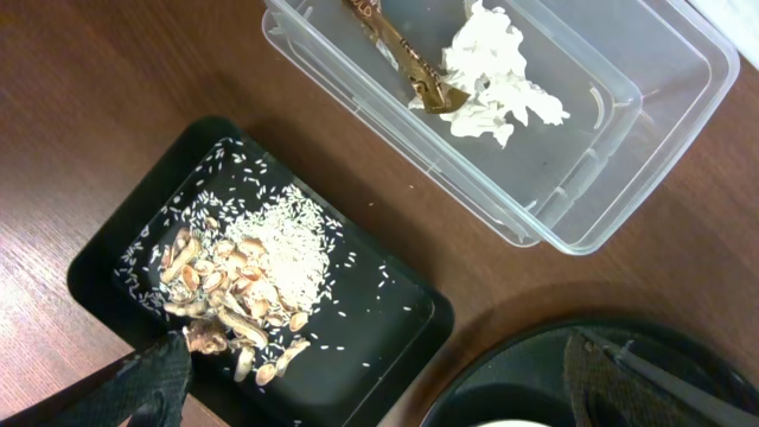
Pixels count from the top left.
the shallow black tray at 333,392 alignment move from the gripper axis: Left: 0.042 m, down: 0.221 m.
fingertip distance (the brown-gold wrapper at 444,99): 0.257 m.
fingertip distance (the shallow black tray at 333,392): 0.281 m.
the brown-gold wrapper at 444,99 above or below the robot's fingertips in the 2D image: Above.
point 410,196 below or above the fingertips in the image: Above.
